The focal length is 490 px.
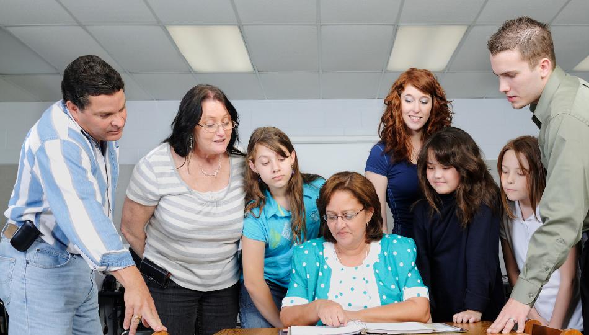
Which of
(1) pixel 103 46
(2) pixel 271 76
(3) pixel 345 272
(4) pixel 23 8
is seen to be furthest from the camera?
(2) pixel 271 76

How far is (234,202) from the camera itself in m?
1.86

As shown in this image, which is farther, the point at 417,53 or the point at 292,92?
the point at 292,92

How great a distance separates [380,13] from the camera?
359 centimetres

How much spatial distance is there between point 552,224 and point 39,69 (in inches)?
187

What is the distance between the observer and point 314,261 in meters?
1.65

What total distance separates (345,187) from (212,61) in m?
3.20

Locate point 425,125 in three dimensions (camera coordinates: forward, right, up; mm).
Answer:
(1968, 520, 167)

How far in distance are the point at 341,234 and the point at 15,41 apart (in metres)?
3.63

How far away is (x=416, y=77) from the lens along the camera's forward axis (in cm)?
190

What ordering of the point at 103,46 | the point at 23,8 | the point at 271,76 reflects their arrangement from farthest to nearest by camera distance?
the point at 271,76 > the point at 103,46 > the point at 23,8

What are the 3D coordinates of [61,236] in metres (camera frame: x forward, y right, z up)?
(1.48, -0.70, -0.21)

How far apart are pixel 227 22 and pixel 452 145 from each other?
247cm

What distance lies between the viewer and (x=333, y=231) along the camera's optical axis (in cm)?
166

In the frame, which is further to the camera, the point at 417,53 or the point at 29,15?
the point at 417,53

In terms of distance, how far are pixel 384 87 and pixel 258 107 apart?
1467 mm

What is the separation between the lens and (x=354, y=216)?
1.66 m

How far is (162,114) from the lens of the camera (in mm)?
5746

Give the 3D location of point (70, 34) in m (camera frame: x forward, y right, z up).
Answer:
(3.90, -1.76, 1.05)

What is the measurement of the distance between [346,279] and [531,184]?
29.6 inches

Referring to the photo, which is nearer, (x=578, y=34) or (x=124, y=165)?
(x=578, y=34)

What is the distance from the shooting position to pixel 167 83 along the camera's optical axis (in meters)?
5.14

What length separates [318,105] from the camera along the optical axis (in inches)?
226
